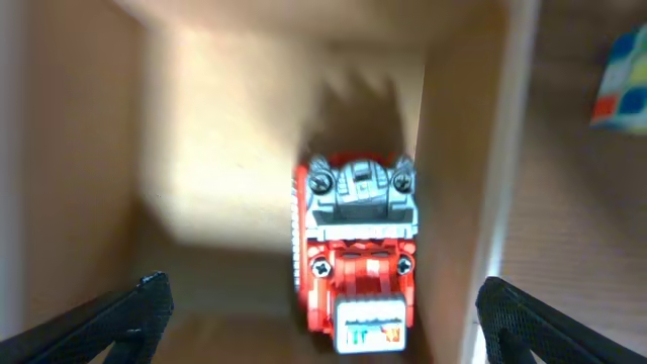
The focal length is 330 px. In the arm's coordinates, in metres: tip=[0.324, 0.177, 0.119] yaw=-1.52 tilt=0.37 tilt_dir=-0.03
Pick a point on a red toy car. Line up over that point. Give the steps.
Red toy car: pixel (355, 273)
Where the gripper would land: (316, 244)
Error right in the picture ~ 0.019 m
Error up in the picture ~ -0.014 m
Picture right, in the arm's axes = (cos(yaw), sin(yaw)) = (cos(-1.52), sin(-1.52)) = (0.051, -0.999)
Picture up, in the arm's axes = (-sin(yaw), cos(yaw)) = (0.999, 0.051)
Move = error right * picture right + error up * picture up = 0.019 * (0.051, -0.999) + (-0.014) * (0.999, 0.051) = (-0.013, -0.020) m
Goal = tip + move = (0.324, 0.177) + (-0.013, -0.020) = (0.311, 0.157) m
Length of the move = sqrt((-0.013)**2 + (-0.020)**2) = 0.024 m
Lined up already (within 0.02 m)? 0.024 >= 0.02, so no
